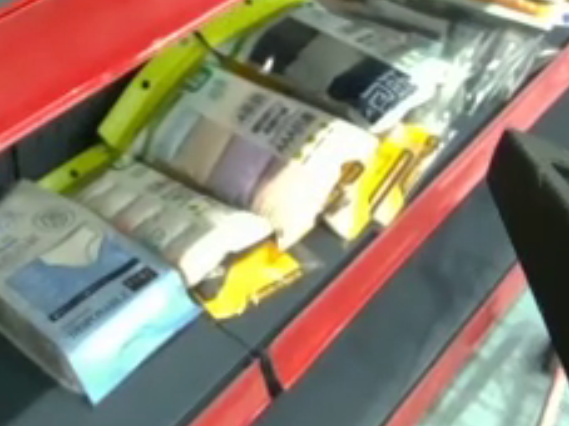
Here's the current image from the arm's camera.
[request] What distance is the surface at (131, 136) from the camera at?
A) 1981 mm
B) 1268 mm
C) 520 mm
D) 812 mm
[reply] D
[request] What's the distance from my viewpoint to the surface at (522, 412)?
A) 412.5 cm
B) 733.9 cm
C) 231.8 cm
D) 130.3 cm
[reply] D
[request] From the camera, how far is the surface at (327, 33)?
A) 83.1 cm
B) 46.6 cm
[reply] A
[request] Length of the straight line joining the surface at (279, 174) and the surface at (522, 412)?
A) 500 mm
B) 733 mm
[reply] B
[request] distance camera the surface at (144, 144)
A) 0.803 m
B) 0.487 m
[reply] A
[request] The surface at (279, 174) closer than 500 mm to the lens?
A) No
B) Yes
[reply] A
